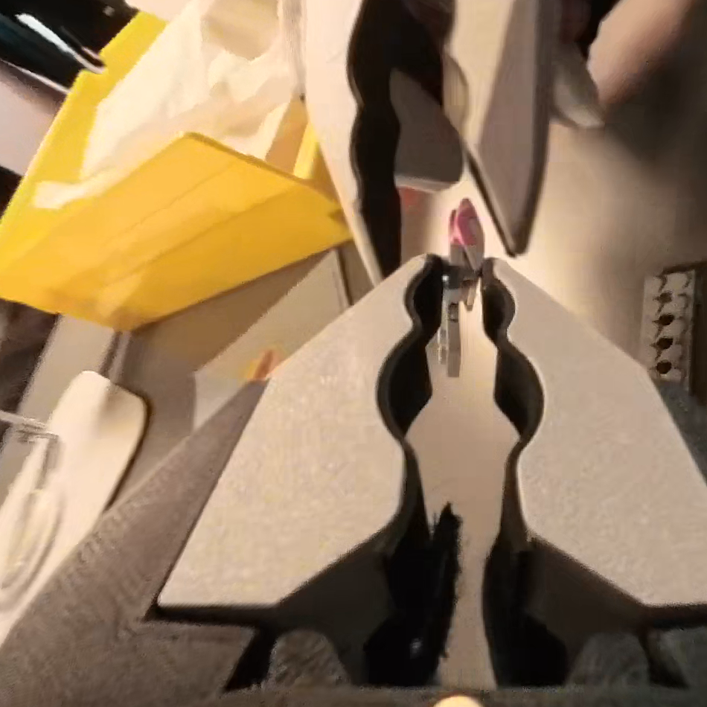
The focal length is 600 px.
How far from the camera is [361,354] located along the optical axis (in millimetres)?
103

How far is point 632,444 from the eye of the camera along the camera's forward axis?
7.9 cm

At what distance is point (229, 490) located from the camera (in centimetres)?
8.2

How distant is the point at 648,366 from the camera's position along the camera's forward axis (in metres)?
0.17

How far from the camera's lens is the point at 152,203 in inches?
12.57

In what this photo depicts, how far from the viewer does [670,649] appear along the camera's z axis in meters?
0.06

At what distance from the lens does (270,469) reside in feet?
0.28
